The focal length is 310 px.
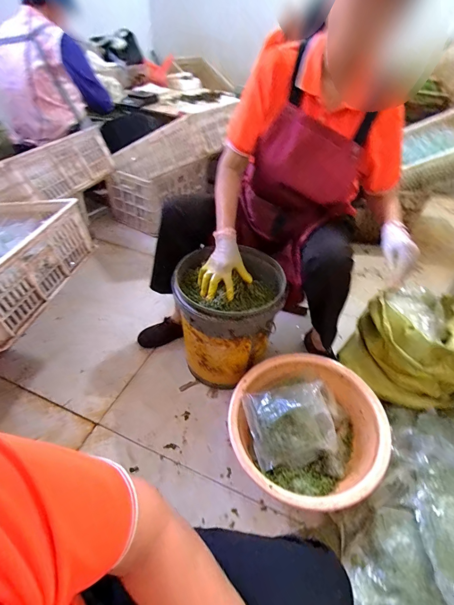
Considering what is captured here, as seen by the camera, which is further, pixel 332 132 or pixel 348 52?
pixel 332 132

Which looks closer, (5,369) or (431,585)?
(431,585)

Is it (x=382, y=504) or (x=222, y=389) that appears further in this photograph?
(x=222, y=389)

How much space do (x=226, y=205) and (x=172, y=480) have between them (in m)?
0.77

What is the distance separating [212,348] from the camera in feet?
2.88

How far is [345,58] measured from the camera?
2.320ft

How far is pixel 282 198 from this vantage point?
0.95 metres

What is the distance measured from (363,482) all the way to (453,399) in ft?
1.54

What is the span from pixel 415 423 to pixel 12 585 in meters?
0.98

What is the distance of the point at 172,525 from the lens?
30.2 cm

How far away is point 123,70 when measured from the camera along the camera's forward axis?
85.10 inches

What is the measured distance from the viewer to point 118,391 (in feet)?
3.27

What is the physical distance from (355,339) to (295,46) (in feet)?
2.85

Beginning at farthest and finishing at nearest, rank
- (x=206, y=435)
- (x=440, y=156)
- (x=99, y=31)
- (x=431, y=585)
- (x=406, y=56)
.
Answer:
(x=99, y=31)
(x=440, y=156)
(x=206, y=435)
(x=406, y=56)
(x=431, y=585)

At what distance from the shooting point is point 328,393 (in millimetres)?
872

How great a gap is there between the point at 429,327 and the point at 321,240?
468 mm

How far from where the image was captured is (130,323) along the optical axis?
3.885 feet

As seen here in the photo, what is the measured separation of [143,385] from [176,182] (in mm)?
1049

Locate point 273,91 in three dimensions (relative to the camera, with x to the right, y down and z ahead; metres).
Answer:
(0.122, -0.550, 0.814)

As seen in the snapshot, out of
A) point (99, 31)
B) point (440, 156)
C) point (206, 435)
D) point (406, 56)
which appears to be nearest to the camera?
point (406, 56)

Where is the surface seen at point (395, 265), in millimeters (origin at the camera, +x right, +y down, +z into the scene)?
(419, -92, 774)

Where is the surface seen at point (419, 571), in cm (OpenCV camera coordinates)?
(38.5, 53.8, 62.5)

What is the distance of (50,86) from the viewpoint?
49.58 inches
